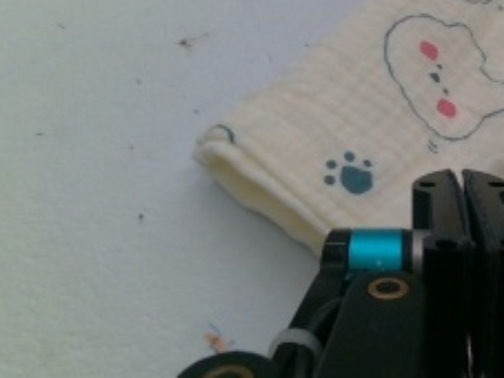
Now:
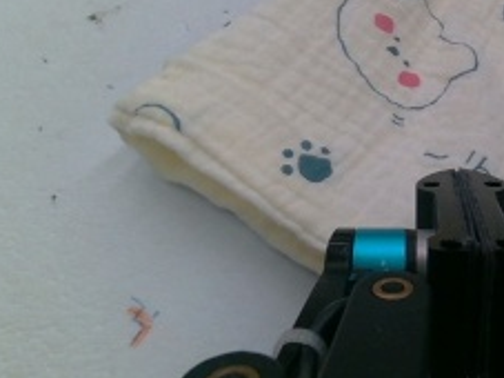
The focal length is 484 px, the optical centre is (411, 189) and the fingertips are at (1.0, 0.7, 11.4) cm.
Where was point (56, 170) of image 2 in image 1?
[144, 189]
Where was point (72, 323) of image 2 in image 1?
[152, 343]
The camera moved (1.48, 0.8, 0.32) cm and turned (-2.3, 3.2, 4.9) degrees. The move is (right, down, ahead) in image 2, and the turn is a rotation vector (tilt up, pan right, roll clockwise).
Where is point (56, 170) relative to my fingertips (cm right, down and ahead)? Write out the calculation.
In image 1: (144, 189)
Lens distortion: small
With the camera's turn undone = (144, 189) rotated by (2.3, -3.2, -4.9) degrees = (108, 194)
Parallax in x = 108 - 56 = 52 px
Pixels from centre = 108 - 411 = -303 px
Depth = (focal length · move right - pixels from centre · move ahead) / parallax = (484 · 1.48 - (-303) · 0.32) / 52 = (716.32 - (-96.96)) / 52 = 813.28 / 52 = 15.6 cm
Right of the camera ≈ -11.6 cm
Down from the camera ≈ -0.6 cm
From the fingertips = (right, down, depth) - fingertips = (-11.6, -0.6, 15.6) - (1.0, 0.7, 11.4) = (-12.6, -1.3, 4.2) cm
Would closing now pinch that exact spot? no
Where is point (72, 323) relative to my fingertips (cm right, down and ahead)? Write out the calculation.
In image 1: (152, 343)
Lens distortion: small
With the camera's turn undone = (152, 343) rotated by (2.3, -3.2, -4.9) degrees = (134, 349)
Parallax in x = 134 - 72 = 62 px
Pixels from centre = 134 - 411 = -277 px
Depth = (focal length · move right - pixels from centre · move ahead) / parallax = (484 · 1.48 - (-277) · 0.32) / 62 = (716.32 - (-88.64)) / 62 = 804.96 / 62 = 13.0 cm
Right of the camera = (x - centre x) · depth / focal length = (72 - 411) · 13.0 / 484 = -9.1 cm
Down from the camera = (y - centre y) · depth / focal length = (323 - 189) · 13.0 / 484 = 3.6 cm
From the fingertips = (right, down, depth) - fingertips = (-9.1, 3.6, 13.0) - (1.0, 0.7, 11.4) = (-10.1, 2.9, 1.6) cm
Would closing now pinch that exact spot? no
